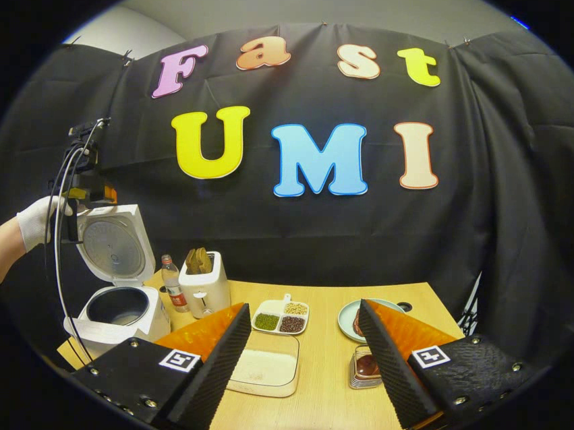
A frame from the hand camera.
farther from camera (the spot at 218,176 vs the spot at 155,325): spot at 218,176
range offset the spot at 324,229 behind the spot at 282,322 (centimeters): 25.5
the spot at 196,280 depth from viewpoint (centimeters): 50.5
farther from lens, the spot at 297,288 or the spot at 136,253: spot at 297,288
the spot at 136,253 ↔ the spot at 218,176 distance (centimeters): 44.2
